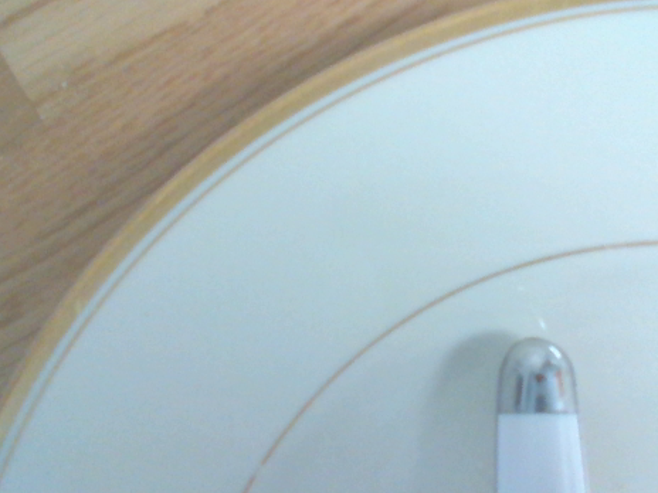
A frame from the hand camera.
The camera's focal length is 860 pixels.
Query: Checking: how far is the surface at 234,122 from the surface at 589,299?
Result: 75 millimeters
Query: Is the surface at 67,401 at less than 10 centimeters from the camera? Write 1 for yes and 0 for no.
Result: 0
